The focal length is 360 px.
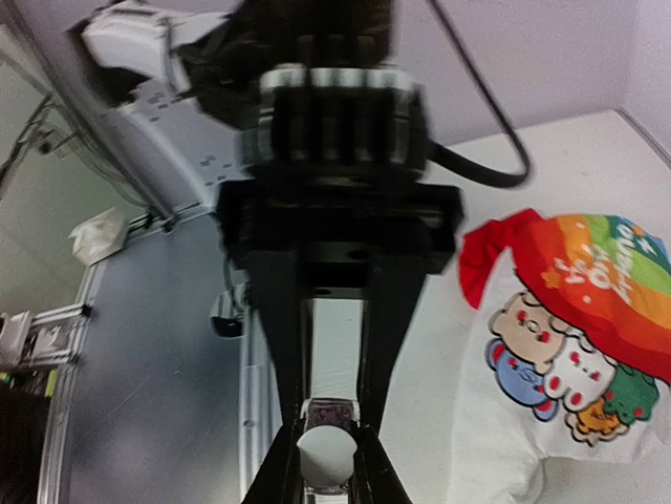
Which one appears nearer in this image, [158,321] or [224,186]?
[224,186]

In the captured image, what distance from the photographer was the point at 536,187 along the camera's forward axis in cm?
52.1

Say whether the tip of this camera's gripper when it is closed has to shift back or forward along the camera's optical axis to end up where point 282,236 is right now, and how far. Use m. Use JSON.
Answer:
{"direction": "forward", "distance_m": 0.034}

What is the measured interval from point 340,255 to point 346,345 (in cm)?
36.1

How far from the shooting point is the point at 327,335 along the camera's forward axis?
1.607 feet

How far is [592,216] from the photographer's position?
14.87 inches

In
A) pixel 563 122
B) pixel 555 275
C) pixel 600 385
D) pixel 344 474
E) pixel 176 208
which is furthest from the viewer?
pixel 176 208

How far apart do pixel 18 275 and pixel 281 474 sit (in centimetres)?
205.0

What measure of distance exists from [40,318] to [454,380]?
0.954m

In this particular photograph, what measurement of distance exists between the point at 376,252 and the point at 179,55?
196 millimetres

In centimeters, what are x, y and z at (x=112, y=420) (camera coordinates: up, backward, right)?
(-28.9, -50.1, -37.0)

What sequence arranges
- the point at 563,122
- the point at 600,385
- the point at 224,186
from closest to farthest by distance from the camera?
the point at 224,186, the point at 600,385, the point at 563,122

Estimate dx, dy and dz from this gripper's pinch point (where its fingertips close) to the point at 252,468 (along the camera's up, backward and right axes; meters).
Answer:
(-0.221, -0.301, -0.098)

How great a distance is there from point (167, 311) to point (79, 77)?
45.9 centimetres

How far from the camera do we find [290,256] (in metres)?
0.125

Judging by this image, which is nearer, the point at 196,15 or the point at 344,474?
the point at 344,474

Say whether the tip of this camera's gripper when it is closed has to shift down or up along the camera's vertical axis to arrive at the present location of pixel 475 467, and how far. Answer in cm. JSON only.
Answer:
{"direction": "down", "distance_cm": 17.4}

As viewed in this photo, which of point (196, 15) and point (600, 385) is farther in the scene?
point (600, 385)

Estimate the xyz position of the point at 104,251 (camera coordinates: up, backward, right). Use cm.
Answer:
(0.3, -76.8, -54.5)

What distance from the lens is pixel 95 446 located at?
47.8 cm

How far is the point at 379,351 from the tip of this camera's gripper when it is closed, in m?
0.036

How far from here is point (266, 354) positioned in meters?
0.491

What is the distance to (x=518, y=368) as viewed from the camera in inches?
12.92

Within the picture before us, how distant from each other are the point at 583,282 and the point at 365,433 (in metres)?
0.360

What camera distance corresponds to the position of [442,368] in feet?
1.351

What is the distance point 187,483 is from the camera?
0.405 m

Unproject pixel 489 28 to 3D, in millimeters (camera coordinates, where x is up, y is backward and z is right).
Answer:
(370, -478, 267)
